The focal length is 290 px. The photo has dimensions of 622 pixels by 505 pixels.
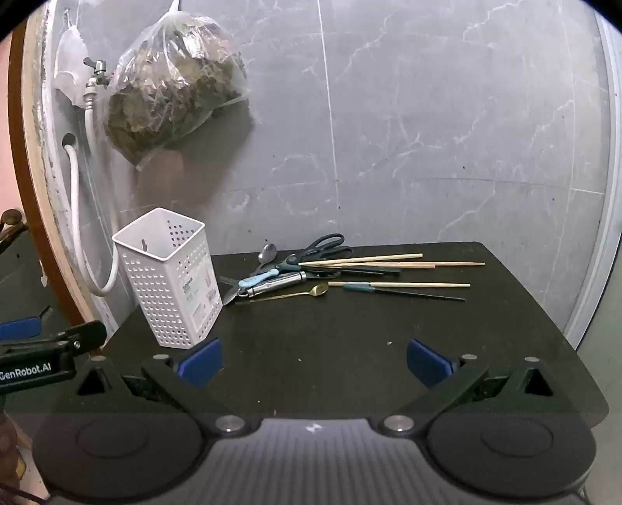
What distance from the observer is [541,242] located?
588 millimetres

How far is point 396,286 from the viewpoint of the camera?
0.460 meters

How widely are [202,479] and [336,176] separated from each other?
1.797 feet

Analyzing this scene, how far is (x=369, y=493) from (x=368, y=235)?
57.5 cm

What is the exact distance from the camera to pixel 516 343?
315 millimetres

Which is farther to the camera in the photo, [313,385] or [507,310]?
[507,310]

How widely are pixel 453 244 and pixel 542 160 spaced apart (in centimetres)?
31.3

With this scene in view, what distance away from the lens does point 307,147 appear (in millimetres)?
513

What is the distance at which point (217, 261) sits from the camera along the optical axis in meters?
0.593

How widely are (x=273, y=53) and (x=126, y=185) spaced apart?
434 millimetres

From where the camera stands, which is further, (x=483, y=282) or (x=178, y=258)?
(x=483, y=282)

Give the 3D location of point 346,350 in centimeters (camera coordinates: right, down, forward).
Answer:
(3.3, 10.2, 34.8)

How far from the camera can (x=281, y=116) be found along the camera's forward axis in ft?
1.590

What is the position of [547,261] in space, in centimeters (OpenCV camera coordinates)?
(61.9, -1.9, 61.2)

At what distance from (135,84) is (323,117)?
1.107ft

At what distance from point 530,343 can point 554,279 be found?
518mm

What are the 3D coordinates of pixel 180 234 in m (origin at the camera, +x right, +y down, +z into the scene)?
(-0.207, -0.050, 0.394)

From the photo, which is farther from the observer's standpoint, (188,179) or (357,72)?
(188,179)

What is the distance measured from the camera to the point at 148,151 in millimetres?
414

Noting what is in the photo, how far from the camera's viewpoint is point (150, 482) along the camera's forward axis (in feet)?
0.105

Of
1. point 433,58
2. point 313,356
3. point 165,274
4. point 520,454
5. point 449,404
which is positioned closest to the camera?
point 520,454

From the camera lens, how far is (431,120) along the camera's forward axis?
47.8 cm

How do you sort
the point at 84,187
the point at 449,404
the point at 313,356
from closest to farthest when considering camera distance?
the point at 449,404, the point at 313,356, the point at 84,187
